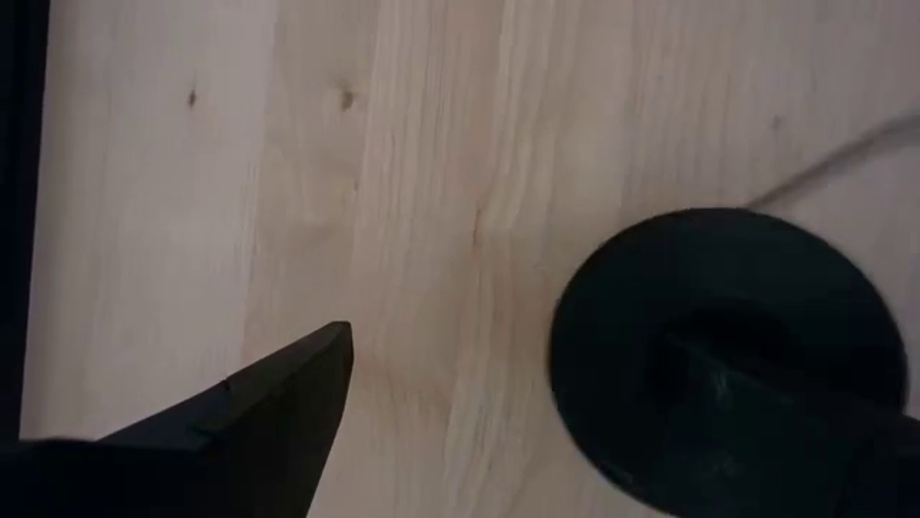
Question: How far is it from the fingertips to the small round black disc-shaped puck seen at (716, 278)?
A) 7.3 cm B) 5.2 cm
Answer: B) 5.2 cm

